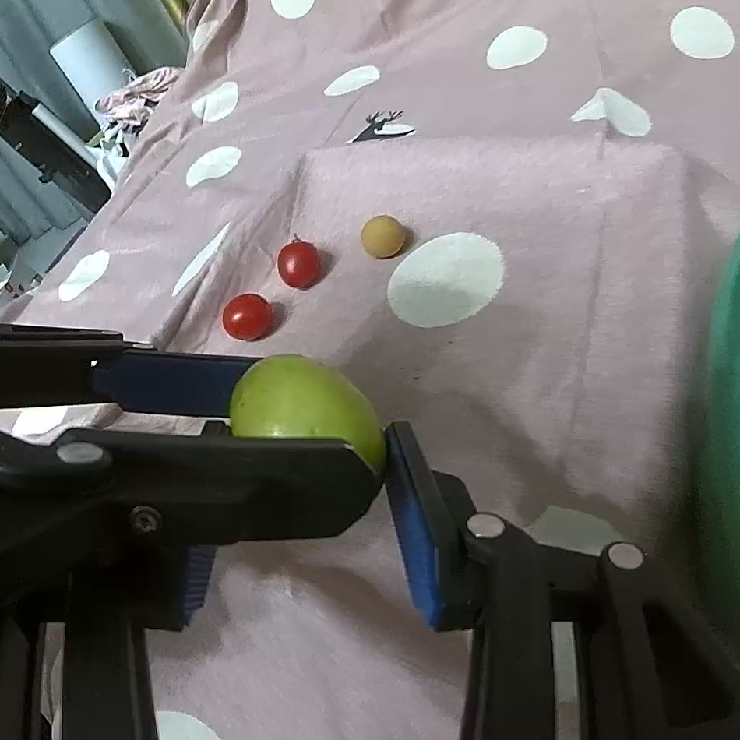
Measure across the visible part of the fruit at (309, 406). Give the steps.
True span: about 3.7 cm
Edge pixels: (235, 387), (381, 426)
Span in the image = sqrt((381 - 235)^2 + (426 - 387)^2) = 151 px
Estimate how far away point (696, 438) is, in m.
0.119
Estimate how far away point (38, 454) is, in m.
0.058
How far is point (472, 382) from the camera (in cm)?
21.1
